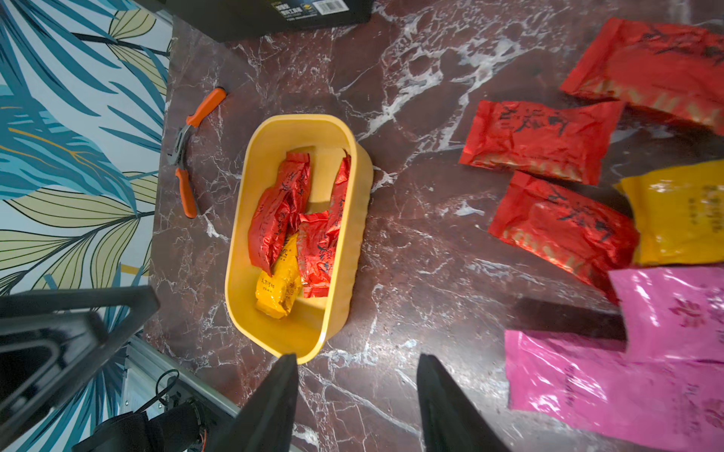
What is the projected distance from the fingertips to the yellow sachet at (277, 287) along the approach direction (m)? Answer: 0.181 m.
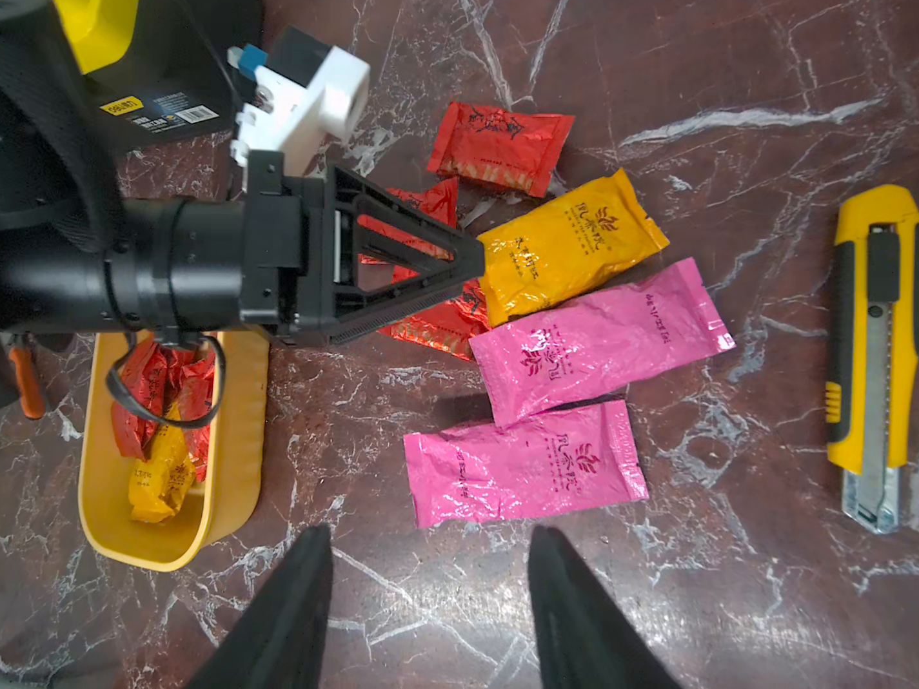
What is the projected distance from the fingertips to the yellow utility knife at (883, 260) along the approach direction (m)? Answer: 0.140 m.
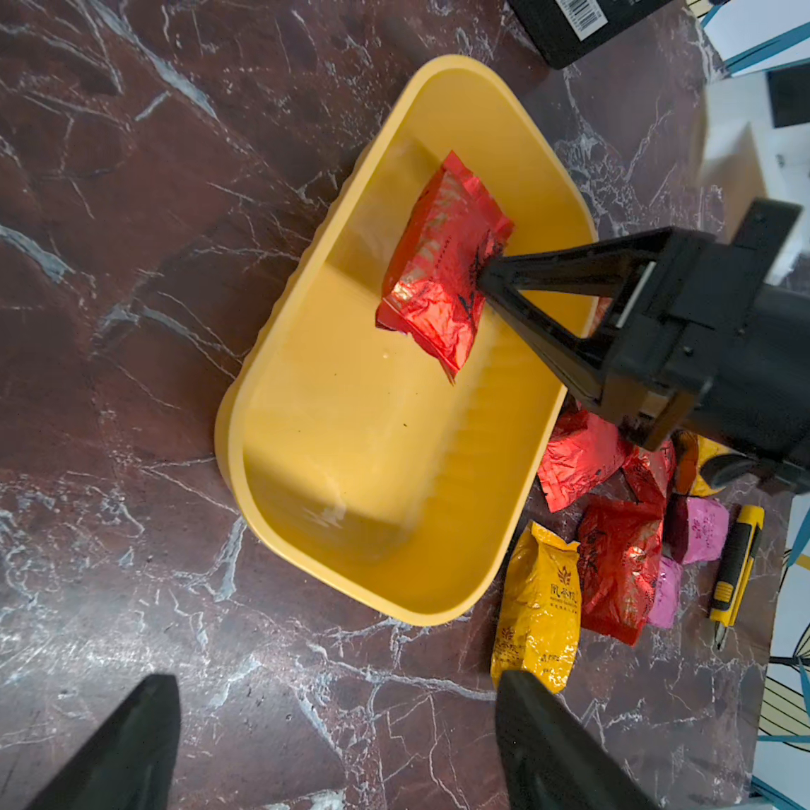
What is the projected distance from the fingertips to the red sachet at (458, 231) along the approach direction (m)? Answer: 0.180 m.
